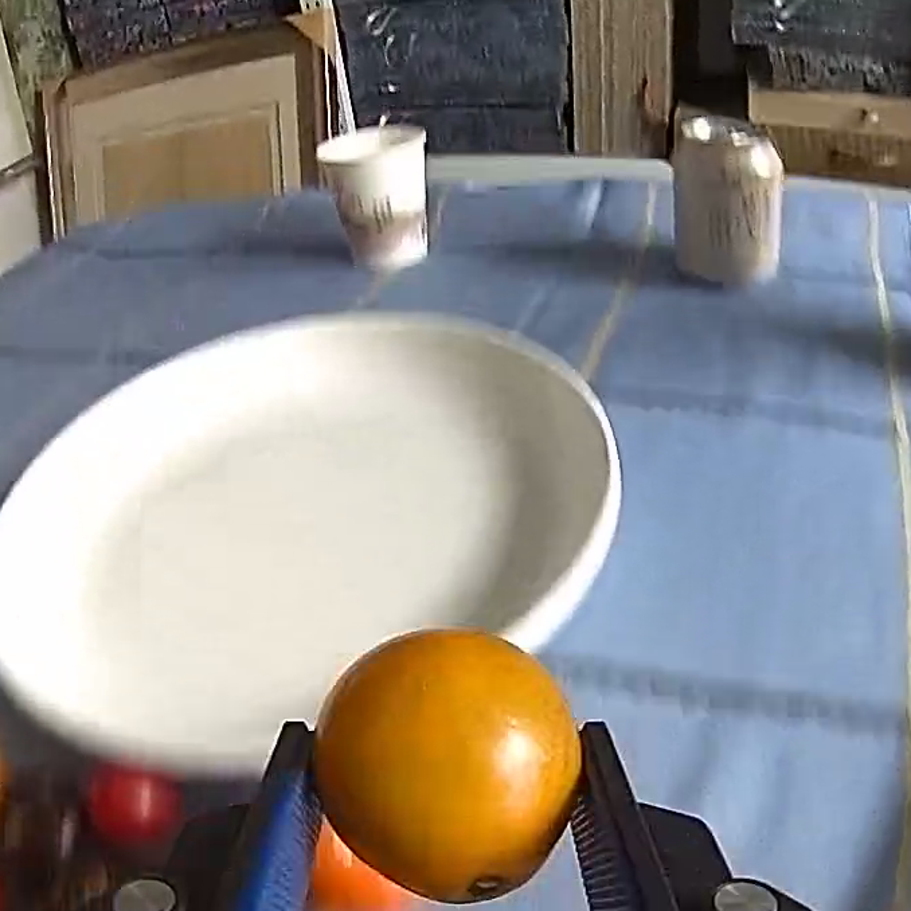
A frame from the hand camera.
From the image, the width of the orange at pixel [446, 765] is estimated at four centimetres.
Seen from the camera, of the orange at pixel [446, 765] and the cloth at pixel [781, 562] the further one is the cloth.
